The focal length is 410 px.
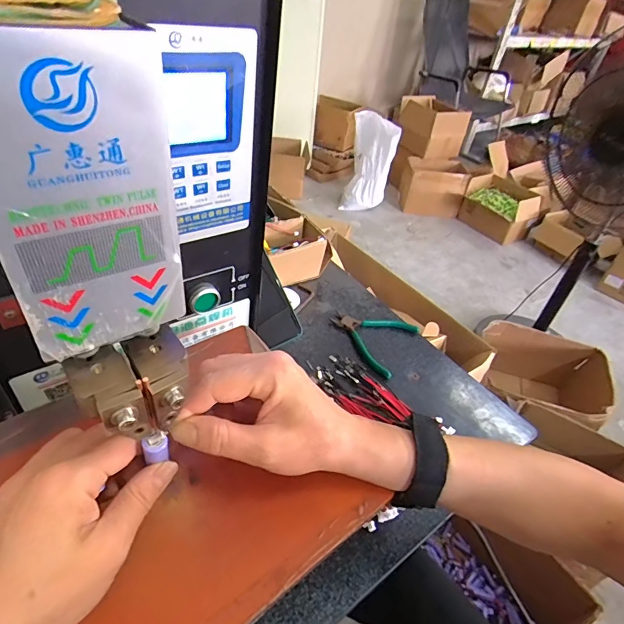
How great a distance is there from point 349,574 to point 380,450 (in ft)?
0.53

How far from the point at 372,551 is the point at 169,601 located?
207 mm

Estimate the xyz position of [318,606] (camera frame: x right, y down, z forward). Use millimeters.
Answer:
(5, 238, 331)

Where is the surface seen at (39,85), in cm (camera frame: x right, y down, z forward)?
(-8.4, -7.0, 12.7)

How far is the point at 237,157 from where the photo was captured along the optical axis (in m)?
0.32

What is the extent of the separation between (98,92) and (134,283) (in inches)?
3.16

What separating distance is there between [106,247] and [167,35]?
158mm

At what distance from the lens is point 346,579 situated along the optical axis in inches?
13.72

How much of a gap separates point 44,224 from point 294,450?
0.17 metres

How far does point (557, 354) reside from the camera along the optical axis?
1.51 metres

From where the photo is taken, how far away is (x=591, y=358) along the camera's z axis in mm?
1464

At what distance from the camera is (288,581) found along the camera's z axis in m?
0.24

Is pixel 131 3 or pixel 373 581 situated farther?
pixel 373 581

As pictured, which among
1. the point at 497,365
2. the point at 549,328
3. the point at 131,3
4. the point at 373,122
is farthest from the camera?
the point at 373,122

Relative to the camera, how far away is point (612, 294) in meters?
2.33

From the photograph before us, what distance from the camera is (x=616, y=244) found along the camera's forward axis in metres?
2.34

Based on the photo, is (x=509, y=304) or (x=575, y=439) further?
(x=509, y=304)

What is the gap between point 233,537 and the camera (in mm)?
249

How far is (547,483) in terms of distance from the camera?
28.1 centimetres

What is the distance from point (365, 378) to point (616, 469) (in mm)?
1146

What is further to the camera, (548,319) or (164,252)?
(548,319)

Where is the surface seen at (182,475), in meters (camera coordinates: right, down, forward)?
(-0.086, 0.109, 0.274)

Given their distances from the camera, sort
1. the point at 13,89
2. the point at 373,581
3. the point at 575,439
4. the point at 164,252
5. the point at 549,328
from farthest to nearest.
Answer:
1. the point at 549,328
2. the point at 575,439
3. the point at 373,581
4. the point at 164,252
5. the point at 13,89
